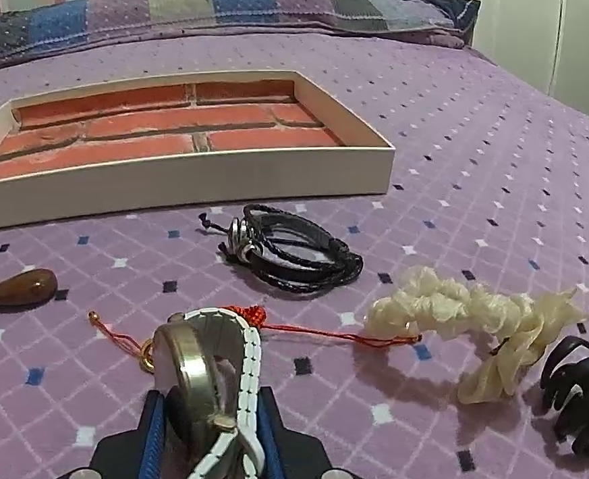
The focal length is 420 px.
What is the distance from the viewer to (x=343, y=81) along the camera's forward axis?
0.562 metres

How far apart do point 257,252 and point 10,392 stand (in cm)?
12.7

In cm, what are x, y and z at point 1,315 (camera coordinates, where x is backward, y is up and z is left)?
(-15.9, -3.3, 13.6)

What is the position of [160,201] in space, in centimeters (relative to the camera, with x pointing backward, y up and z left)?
(-25.0, 2.5, 8.2)

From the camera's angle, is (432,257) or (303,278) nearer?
(303,278)

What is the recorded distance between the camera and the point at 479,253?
0.238 m

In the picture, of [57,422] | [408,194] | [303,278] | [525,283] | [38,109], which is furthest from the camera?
[38,109]

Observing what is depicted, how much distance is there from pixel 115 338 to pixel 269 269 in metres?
0.076

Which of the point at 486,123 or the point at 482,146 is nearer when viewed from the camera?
the point at 482,146

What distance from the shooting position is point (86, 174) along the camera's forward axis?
8.81 inches

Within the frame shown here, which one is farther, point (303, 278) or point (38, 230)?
point (38, 230)

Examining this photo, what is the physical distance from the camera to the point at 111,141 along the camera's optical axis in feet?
1.121

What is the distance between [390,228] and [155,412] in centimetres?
19.1

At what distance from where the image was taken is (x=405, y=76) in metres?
0.637

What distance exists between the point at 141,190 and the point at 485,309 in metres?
0.200

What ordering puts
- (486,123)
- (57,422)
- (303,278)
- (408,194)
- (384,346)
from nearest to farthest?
1. (57,422)
2. (384,346)
3. (303,278)
4. (408,194)
5. (486,123)

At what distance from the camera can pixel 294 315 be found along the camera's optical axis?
18.1 centimetres

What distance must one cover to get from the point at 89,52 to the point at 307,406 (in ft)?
3.254

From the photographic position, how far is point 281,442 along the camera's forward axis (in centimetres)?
8.8

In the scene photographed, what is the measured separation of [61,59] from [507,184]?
2.995ft

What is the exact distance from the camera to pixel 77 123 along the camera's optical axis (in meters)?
0.385

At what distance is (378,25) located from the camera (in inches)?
43.12

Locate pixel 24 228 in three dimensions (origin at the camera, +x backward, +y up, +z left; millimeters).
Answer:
(-224, 12, 168)
